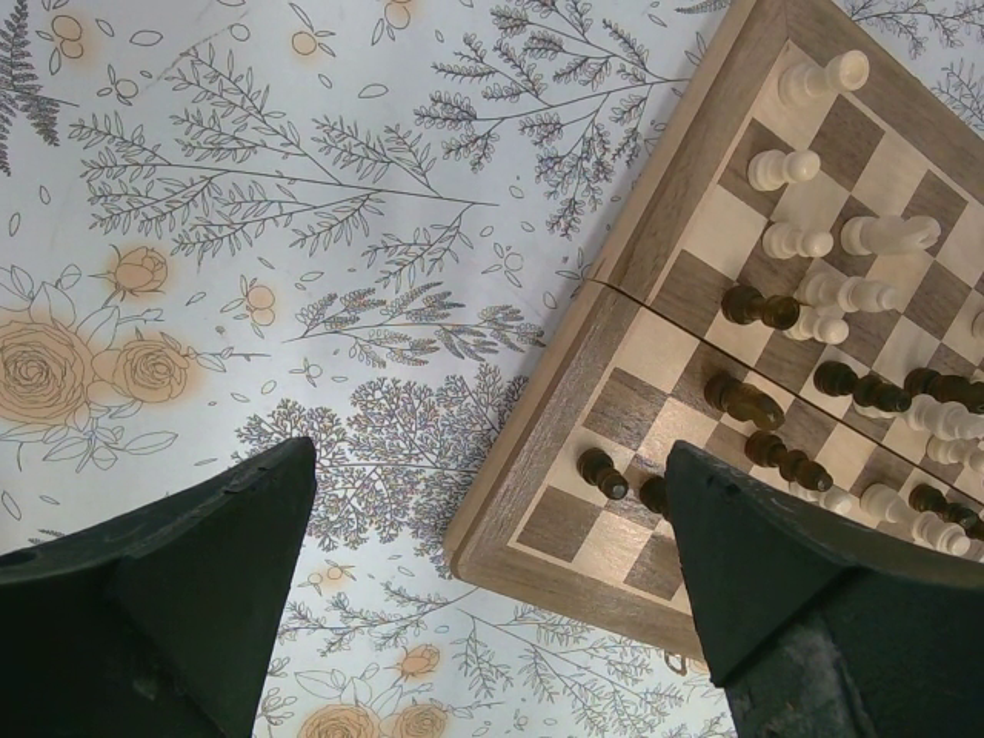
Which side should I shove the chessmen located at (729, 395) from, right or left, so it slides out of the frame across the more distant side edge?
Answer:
right
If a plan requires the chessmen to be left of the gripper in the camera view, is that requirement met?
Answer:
no
